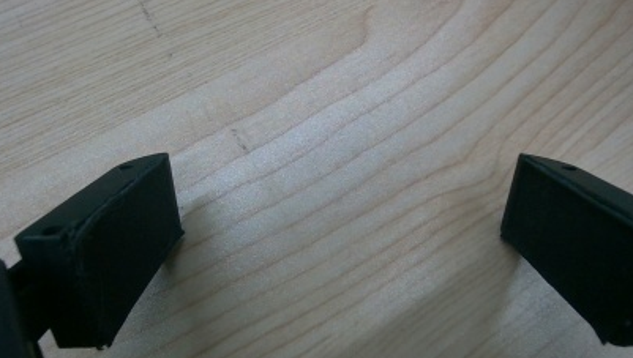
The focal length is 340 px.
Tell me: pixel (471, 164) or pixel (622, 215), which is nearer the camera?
Pixel (622, 215)
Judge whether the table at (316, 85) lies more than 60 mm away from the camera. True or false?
True
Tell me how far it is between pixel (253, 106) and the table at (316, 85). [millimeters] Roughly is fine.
~23 mm
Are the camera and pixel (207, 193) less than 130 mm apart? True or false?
True
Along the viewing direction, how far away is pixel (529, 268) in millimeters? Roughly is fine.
~98 mm
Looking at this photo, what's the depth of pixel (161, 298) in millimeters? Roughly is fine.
~94 mm
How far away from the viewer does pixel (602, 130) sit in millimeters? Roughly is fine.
~116 mm
